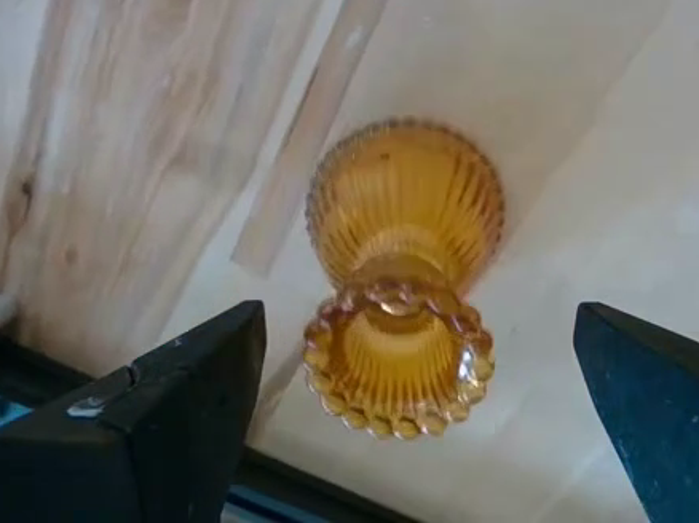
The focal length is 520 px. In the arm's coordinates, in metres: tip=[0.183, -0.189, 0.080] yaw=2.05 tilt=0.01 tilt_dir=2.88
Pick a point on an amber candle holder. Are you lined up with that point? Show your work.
Amber candle holder: pixel (404, 198)
Where the gripper would land: (415, 315)
Offset right in the picture ~ 0.000 m
Offset up in the picture ~ 0.016 m
Picture right, in the arm's axes = (cos(yaw), sin(yaw)) = (cos(2.05), sin(2.05)) = (-0.461, 0.887)
Picture up, in the arm's axes = (-sin(yaw), cos(yaw)) = (-0.887, -0.461)
Move = offset right * picture right + offset up * picture up = 0.000 * (-0.461, 0.887) + 0.016 * (-0.887, -0.461) = (-0.014, -0.007) m
New position = tip + move = (0.183, -0.189) + (-0.014, -0.007) = (0.169, -0.196) m
Distance to move = sqrt((-0.014)**2 + (-0.007)**2) = 0.016 m
Lined up (within 0.02 m)? 0.016 < 0.02, so yes
